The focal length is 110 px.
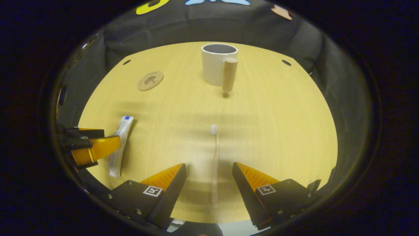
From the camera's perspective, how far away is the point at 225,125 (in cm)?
19.8

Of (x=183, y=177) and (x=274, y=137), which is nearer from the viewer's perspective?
(x=183, y=177)

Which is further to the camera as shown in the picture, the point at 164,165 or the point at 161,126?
the point at 161,126

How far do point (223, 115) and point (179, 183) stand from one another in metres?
0.157

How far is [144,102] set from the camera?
229mm

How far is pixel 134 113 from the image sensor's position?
0.215 metres

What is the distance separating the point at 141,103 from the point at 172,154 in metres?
0.174

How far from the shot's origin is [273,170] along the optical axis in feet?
0.502

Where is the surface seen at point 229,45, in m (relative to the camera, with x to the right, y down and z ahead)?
(0.044, -0.199, 0.181)

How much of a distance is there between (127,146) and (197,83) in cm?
24.8

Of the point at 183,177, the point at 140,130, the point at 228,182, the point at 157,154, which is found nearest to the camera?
the point at 183,177

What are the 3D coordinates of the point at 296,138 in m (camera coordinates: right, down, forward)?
(0.199, 0.047, 0.177)

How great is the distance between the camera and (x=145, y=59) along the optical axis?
1.143ft

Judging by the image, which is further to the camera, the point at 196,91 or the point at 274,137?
the point at 196,91

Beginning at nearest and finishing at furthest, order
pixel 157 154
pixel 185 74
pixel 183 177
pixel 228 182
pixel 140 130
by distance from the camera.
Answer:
pixel 183 177, pixel 228 182, pixel 157 154, pixel 140 130, pixel 185 74

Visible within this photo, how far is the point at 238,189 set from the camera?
5.61 inches

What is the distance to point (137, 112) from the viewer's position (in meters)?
0.217

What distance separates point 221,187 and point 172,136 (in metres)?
0.140

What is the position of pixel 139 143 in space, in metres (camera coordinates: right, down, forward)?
(-0.152, 0.056, 0.183)

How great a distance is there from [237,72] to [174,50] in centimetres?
33.5

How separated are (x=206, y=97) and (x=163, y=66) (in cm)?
23.4

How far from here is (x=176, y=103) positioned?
225 millimetres

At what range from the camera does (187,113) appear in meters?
0.212
